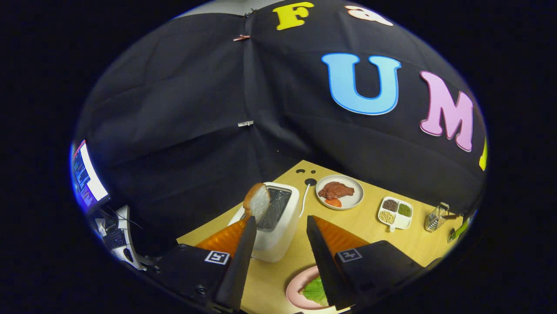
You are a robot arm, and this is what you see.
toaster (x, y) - (278,226)
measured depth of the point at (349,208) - 44.2 cm.
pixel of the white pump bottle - Not visible.
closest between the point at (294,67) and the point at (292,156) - The point at (294,67).
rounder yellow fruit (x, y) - Not in the image.
